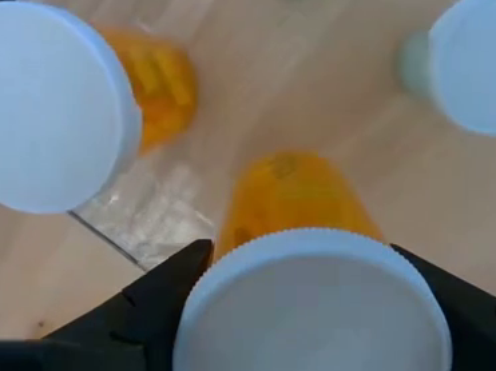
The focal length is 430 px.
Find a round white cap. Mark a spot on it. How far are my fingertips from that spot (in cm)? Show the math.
Where the fingertips would meet: at (298, 263), depth ≈ 11.0 cm
Round white cap: at (312, 344), depth ≈ 6.5 cm
Forward = object depth - fingertip depth = 6.5 - 11.0 = -4.5 cm
Right of the fingertips ≈ -0.2 cm
Down from the fingertips ≈ 0.5 cm
Total distance = √(forward² + right² + down²) = √((-4.5)² + (-0.2)² + 0.5²) = 4.5 cm
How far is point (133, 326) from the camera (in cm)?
6.3
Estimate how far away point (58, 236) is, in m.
0.23
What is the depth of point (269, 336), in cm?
6.5
